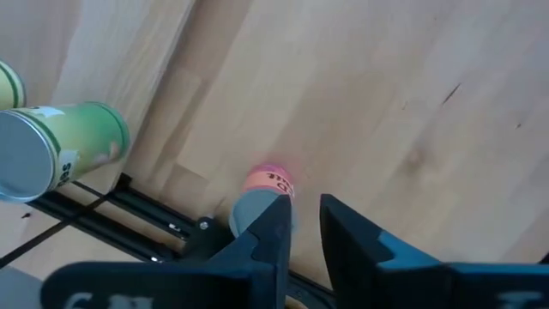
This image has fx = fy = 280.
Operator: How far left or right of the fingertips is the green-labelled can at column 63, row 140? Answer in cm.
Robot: 16.7 centimetres left
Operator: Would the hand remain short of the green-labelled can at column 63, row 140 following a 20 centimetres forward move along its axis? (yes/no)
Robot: no
